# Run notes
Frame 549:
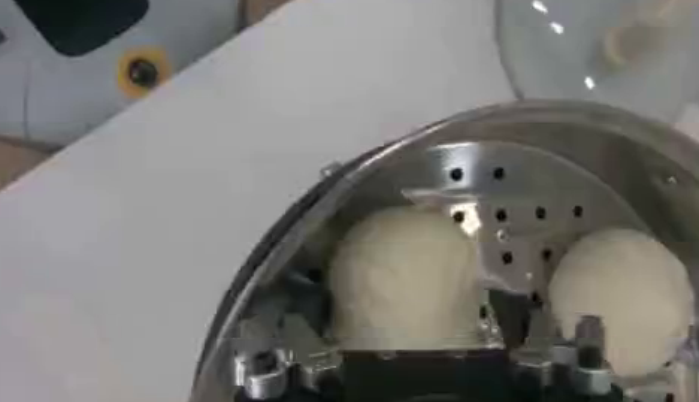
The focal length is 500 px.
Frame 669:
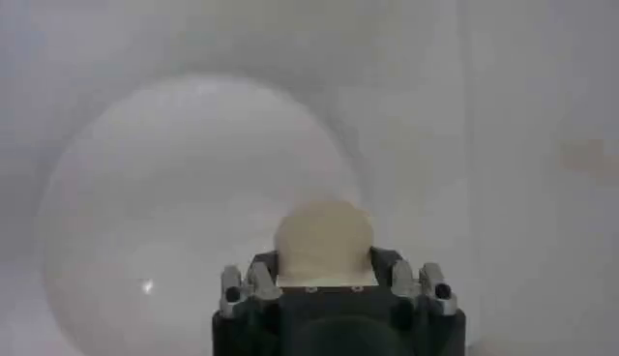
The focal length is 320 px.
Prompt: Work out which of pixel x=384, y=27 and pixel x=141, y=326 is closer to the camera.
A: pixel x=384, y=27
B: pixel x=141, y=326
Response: B

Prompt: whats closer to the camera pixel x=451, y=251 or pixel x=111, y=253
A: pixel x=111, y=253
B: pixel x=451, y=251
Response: A

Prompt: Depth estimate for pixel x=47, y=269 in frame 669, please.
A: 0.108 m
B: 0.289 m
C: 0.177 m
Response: B

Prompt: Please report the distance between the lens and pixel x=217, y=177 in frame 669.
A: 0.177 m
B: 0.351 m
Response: B

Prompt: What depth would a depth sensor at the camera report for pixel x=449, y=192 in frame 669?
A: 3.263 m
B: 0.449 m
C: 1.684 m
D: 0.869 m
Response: B

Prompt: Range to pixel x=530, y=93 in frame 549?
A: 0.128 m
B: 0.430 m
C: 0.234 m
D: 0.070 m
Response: B

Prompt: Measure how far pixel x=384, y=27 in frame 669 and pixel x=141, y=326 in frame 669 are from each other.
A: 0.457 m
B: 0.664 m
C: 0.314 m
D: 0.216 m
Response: A

